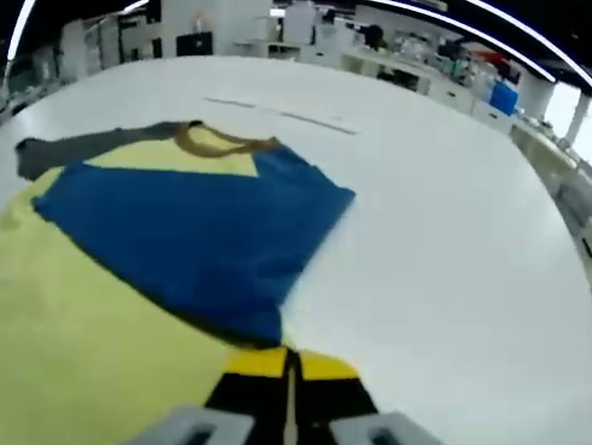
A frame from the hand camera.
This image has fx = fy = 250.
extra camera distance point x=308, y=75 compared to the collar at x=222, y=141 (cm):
39
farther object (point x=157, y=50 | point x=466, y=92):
point x=157, y=50
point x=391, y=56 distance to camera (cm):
396
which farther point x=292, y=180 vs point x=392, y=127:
point x=392, y=127
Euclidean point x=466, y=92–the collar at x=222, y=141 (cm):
227
